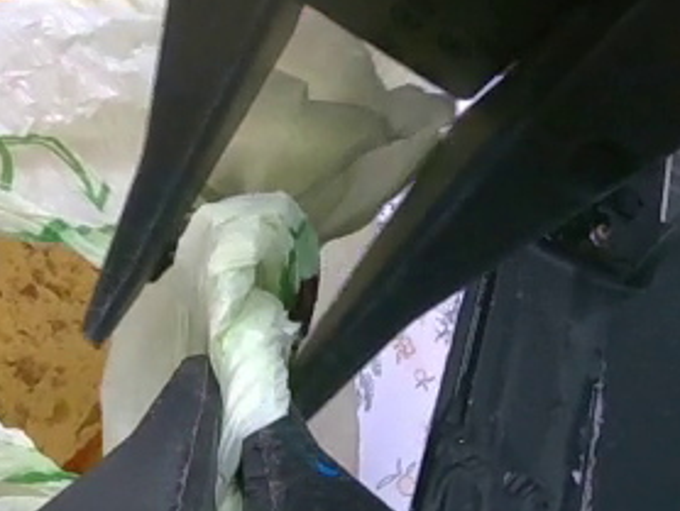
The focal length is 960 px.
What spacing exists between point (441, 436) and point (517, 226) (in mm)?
299

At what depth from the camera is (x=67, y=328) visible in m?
0.285

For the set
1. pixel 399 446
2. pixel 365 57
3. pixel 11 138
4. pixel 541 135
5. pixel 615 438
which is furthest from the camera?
pixel 615 438

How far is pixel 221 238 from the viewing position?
0.491 feet

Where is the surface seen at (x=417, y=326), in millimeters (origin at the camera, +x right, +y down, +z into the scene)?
(34, 33, 448)

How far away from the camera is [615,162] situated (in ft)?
0.430

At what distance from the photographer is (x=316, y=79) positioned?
172 millimetres

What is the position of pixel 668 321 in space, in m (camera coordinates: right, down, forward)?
(0.166, 0.034, 0.507)

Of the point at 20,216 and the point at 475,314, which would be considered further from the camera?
the point at 475,314

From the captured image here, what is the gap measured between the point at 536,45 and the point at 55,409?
0.191 metres

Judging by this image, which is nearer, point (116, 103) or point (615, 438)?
point (116, 103)

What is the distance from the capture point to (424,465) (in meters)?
0.417

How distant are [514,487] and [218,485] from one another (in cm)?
33.8

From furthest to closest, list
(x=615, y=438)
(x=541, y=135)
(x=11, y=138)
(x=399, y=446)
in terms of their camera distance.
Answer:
(x=615, y=438), (x=399, y=446), (x=11, y=138), (x=541, y=135)

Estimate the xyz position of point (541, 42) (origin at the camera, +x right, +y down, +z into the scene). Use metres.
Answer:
(0.028, -0.030, 0.137)

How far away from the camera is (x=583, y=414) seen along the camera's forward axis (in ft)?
1.512

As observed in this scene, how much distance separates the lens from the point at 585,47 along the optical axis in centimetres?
12.2

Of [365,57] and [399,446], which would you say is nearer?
[365,57]

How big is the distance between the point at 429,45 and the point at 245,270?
0.048 metres

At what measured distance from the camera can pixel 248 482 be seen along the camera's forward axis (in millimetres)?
101

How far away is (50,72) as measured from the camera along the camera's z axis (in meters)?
0.196

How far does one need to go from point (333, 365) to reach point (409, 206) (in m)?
0.028

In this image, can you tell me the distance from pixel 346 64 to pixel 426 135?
23 mm
